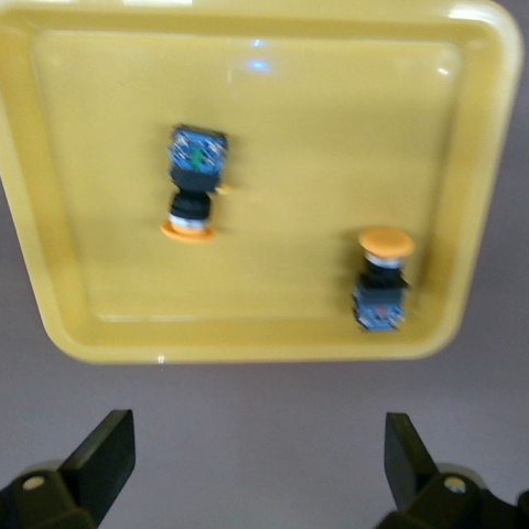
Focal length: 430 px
Q: Please give the horizontal and the vertical move that line up the jaws with the orange-yellow button at (389, 243). [cm] Reply in plain English.
A: The end effector points straight at the orange-yellow button at (389, 243) after shifting 8.6 centimeters right and 5.8 centimeters up.
Q: Camera-to-orange-yellow button at (389, 243) range? [cm] Reply in plain English.
A: The estimated depth of the orange-yellow button at (389, 243) from the camera is 32.6 centimeters.
Q: I need to know whether the yellow tray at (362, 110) is less than 9.4 centimeters from the hand's fingertips. (Y/N)
A: N
